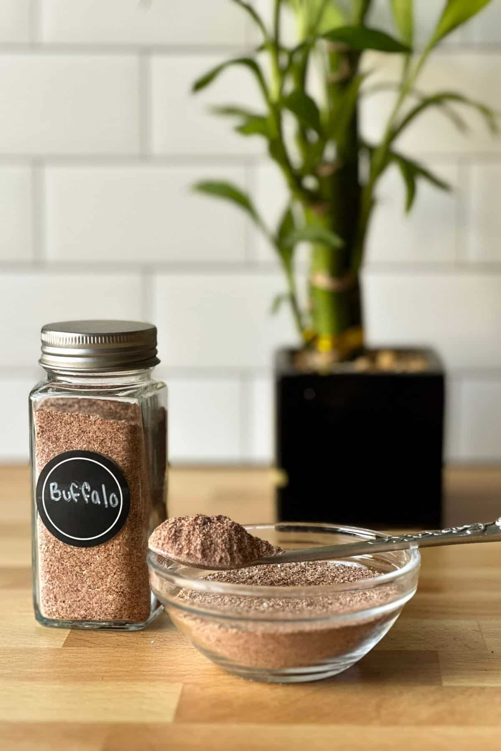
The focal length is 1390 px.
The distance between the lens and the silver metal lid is forty-eight centimetres.
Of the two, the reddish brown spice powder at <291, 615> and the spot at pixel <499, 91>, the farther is the spot at pixel <499, 91>.
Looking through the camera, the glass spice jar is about forty-eight centimetres away.
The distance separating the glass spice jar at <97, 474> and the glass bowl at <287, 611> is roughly nine centimetres.
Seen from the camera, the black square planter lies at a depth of sixty-six centimetres.
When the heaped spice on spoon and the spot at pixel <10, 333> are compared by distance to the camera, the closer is the heaped spice on spoon.
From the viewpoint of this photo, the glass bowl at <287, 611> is forty-five centimetres away.
